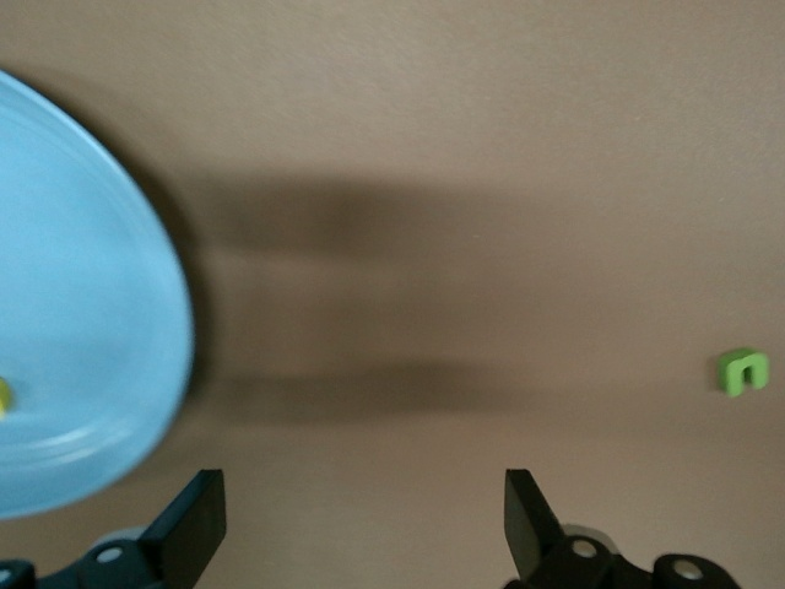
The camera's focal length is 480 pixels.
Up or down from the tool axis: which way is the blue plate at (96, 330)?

up

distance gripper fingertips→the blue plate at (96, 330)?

138mm

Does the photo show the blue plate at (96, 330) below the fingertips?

no

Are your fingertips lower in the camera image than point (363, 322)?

yes

